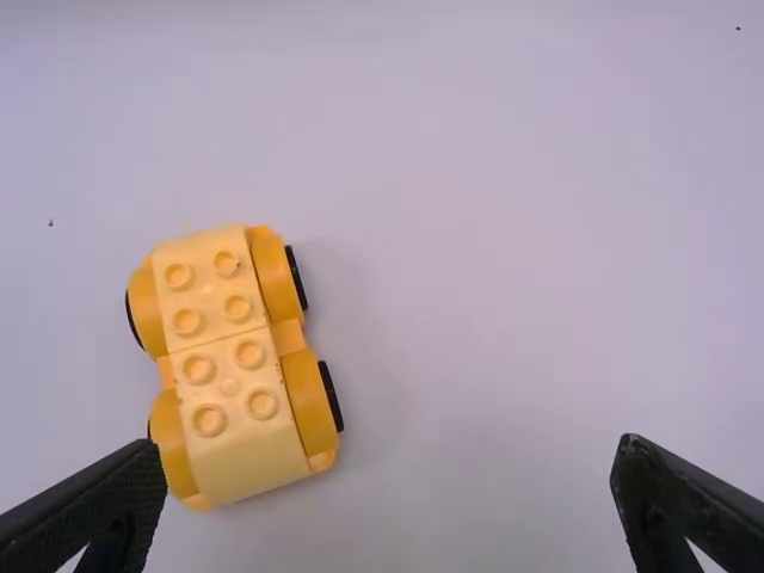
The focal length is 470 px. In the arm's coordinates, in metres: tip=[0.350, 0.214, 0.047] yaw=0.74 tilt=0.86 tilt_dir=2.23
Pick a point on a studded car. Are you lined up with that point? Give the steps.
Studded car: at (232, 357)
Going straight down, the gripper lands at: (366, 475)
Offset right in the image ≈ -0.044 m
Offset up in the image ≈ 0.033 m
Image right, in the arm's axes = (cos(yaw), sin(yaw)) = (cos(0.74), sin(0.74)) = (0.738, 0.674)
Image up, in the arm's axes = (-sin(yaw), cos(yaw)) = (-0.674, 0.738)
Move = offset right * image right + offset up * image up = -0.044 * (0.738, 0.674) + 0.033 * (-0.674, 0.738) = (-0.055, -0.005) m
Goal = tip + move = (0.350, 0.214) + (-0.055, -0.005) = (0.295, 0.209) m
Distance to move = sqrt((-0.055)^2 + (-0.005)^2) = 0.055 m
Lined up (within 0.02 m)? 0.055 >= 0.02, so no
